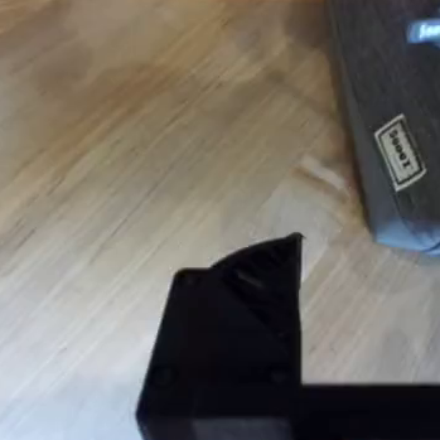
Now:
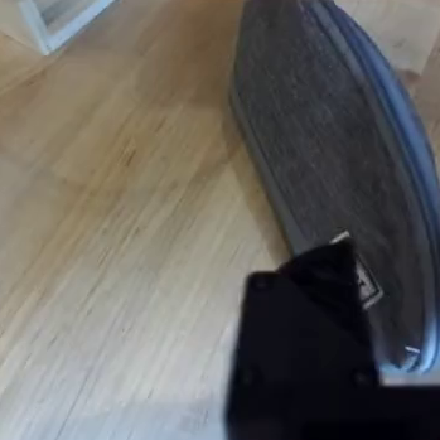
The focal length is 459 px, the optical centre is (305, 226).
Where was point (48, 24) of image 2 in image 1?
out of view
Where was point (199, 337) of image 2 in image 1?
[256, 182]
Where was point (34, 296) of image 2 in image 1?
[121, 108]
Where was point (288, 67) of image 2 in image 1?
out of view
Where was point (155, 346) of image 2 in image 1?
[217, 177]
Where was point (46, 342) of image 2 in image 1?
[124, 146]
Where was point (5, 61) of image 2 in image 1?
out of view
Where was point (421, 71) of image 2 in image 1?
out of view
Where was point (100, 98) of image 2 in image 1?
out of view
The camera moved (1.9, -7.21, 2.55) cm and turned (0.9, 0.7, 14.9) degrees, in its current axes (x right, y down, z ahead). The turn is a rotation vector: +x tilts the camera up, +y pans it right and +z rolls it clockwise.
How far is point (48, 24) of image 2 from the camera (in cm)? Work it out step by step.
Same point in image 1: out of view, so can't triangulate
Depth: about 30.2 cm
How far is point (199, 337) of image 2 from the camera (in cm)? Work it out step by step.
Same point in image 1: (256, 182)
Lens distortion: small
With the camera's turn undone = (256, 182) rotated by (-0.9, -0.7, -14.9) degrees = (242, 204)
Shift in y = 204 - 337 = -133 px
Pixels from centre = 204 - 226 = -22 px
Depth = (focal length * move down - pixels from centre * move ahead) / shift = (459 * (-7.21) - (-22) * 2.55) / (-133) = (-3309.39 - (-56.1)) / (-133) = -3253.29 / (-133) = 24.5 cm
